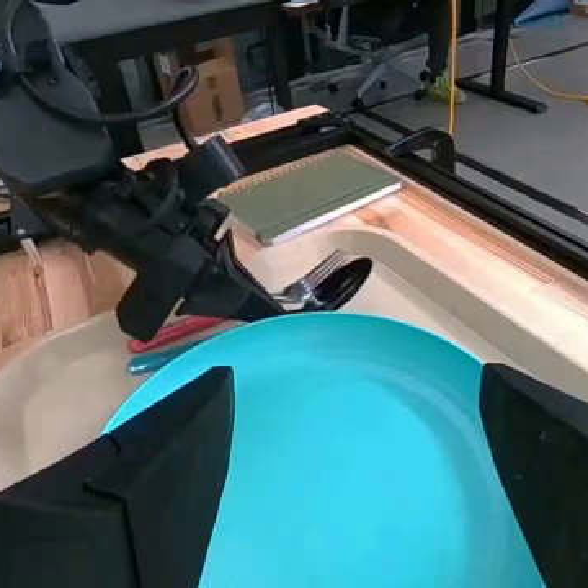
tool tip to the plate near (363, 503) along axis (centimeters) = 15
